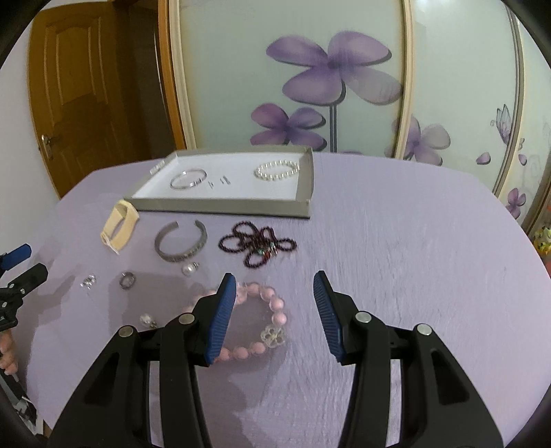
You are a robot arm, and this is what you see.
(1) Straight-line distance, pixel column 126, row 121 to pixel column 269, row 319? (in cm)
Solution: Approx. 198.6 cm.
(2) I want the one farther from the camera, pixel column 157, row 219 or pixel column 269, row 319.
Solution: Pixel column 157, row 219.
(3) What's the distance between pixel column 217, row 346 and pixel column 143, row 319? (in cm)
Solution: Approx. 13.5 cm.
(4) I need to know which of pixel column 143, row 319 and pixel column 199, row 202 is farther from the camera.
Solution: Pixel column 199, row 202.
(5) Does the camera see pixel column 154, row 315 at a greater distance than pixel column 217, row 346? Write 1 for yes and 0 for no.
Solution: 1
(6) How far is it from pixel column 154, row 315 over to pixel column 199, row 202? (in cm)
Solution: Approx. 14.4 cm.
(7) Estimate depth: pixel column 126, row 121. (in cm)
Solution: Approx. 134.5 cm.
